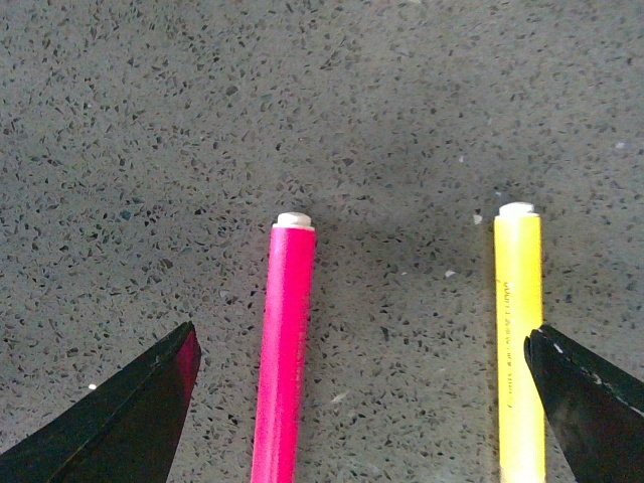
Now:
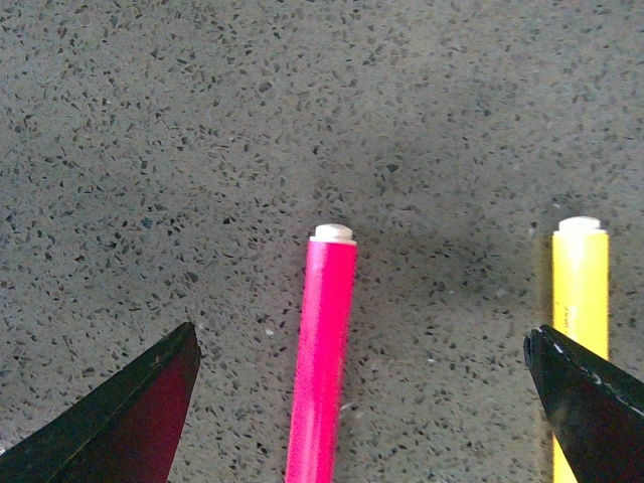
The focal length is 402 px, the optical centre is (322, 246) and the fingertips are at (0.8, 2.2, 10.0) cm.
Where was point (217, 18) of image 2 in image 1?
[188, 29]
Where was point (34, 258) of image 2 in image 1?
[22, 248]
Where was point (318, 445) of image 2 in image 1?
[281, 420]
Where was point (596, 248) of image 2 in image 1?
[528, 229]
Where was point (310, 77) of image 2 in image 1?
[272, 82]
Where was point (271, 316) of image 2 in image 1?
[240, 298]
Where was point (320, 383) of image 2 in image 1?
[283, 362]
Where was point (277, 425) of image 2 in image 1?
[246, 397]
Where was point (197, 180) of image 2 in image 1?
[171, 175]
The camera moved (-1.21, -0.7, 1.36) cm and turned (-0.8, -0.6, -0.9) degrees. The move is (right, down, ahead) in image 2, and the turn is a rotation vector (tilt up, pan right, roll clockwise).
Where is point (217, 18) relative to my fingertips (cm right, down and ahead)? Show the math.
In image 1: (188, 29)
Lens distortion: small
Corrected for the turn = (188, 29) rotated by (0.8, 0.6, 0.9) degrees = (195, 20)
Parallax in x = 195 - 217 = -22 px
Pixels from centre = 195 - 322 = -127 px
Depth = (focal length * move right - pixels from centre * move ahead) / parallax = (402 * (-1.21) - (-127) * 1.36) / (-22) = (-486.42 - (-172.72)) / (-22) = -313.7 / (-22) = 14.3 cm
Right of the camera = (x - centre x) * depth / focal length = (217 - 322) * 14.3 / 402 = -3.7 cm
Down from the camera = (y - centre y) * depth / focal length = (18 - 246) * 14.3 / 402 = -8.1 cm
From the fingertips = (right, down, depth) - fingertips = (-3.7, -8.1, 14.3) - (0.8, 2.2, 10.0) = (-4.5, -10.3, 4.3) cm
Would closing now pinch that exact spot? no
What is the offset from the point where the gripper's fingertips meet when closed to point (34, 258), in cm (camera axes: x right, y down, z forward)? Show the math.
In image 1: (22, 248)
Lens distortion: small
Corrected for the turn = (22, 248) rotated by (0.8, 0.6, 0.9) degrees = (29, 238)
Parallax in y = 238 - 258 = -20 px
Pixels from centre = 238 - 246 = -8 px
Depth = (focal length * move down - pixels from centre * move ahead) / parallax = (402 * (-0.7) - (-8) * 1.36) / (-20) = (-281.4 - (-10.88)) / (-20) = -270.52 / (-20) = 13.5 cm
Right of the camera = (x - centre x) * depth / focal length = (34 - 322) * 13.5 / 402 = -9.7 cm
Down from the camera = (y - centre y) * depth / focal length = (258 - 246) * 13.5 / 402 = 0.4 cm
From the fingertips = (right, down, depth) - fingertips = (-9.7, 0.4, 13.5) - (0.8, 2.2, 10.0) = (-10.5, -1.8, 3.5) cm
Would closing now pinch that exact spot? no
